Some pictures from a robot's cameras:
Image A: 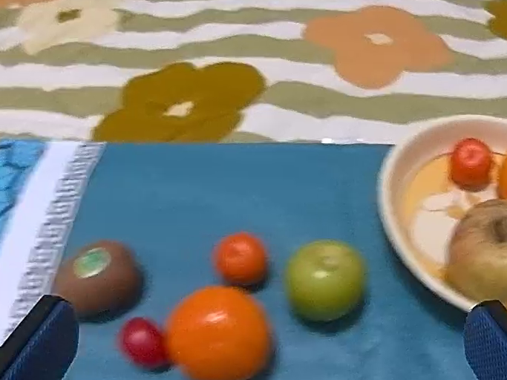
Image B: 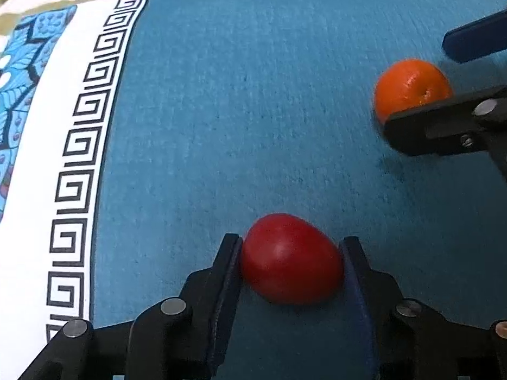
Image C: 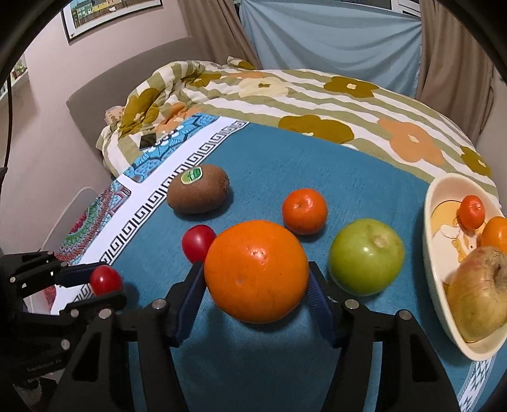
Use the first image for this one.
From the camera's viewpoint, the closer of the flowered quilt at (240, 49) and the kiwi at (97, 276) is the kiwi.
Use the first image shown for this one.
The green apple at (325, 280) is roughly 50 mm across.
